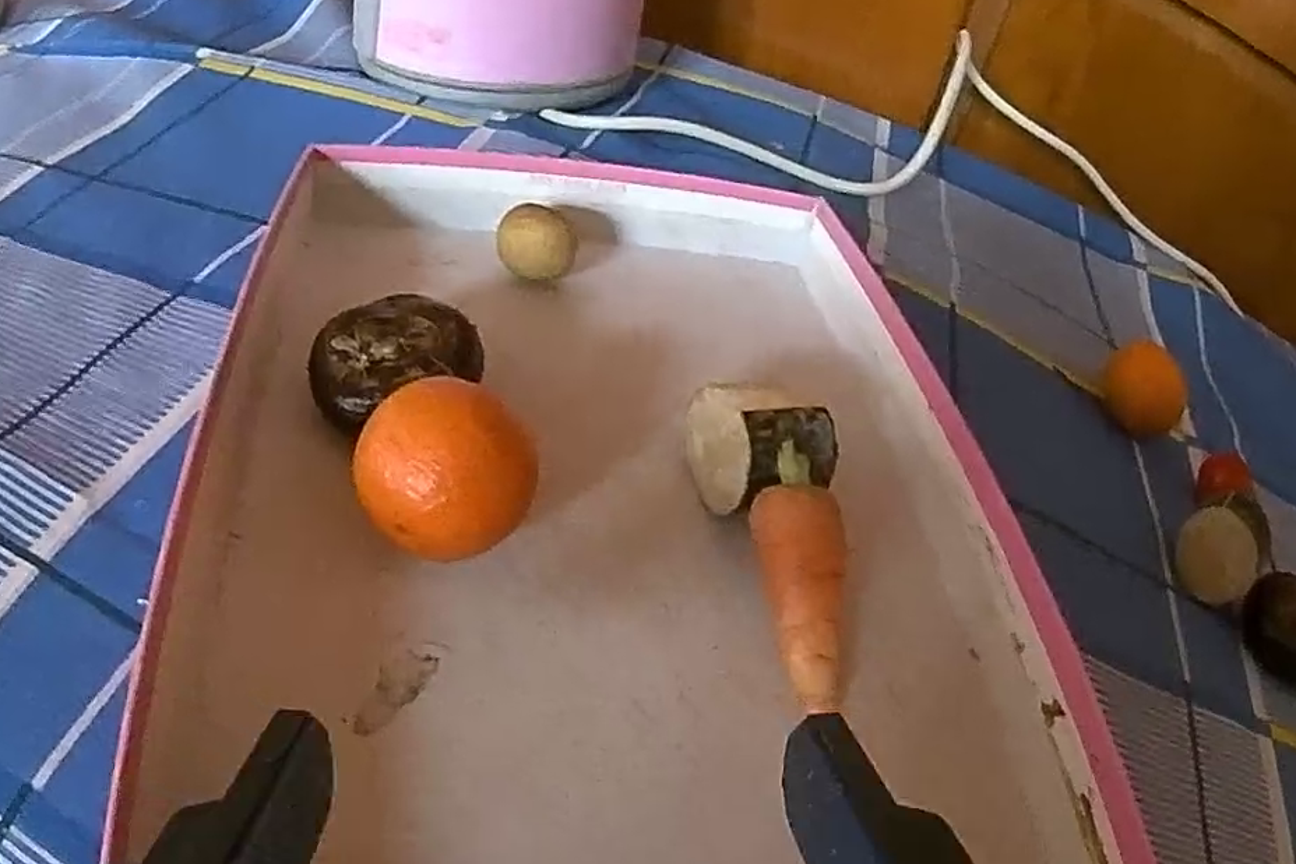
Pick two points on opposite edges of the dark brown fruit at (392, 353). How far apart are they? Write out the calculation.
Actual span ≈ 4.4 cm
Edge pixels: (311, 390), (469, 319)
Span in the image = sqrt((469 - 311)^2 + (390 - 319)^2) = 173 px
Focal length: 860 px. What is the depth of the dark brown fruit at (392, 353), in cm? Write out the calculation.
Depth = focal length * actual span / span in the image = 860 * 4.4 / 173 = 21.9 cm
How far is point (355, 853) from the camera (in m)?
0.145
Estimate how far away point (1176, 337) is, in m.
0.375
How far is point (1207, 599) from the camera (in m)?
0.237
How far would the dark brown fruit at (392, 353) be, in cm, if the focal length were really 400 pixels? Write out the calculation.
Depth = focal length * actual span / span in the image = 400 * 4.4 / 173 = 10.2 cm
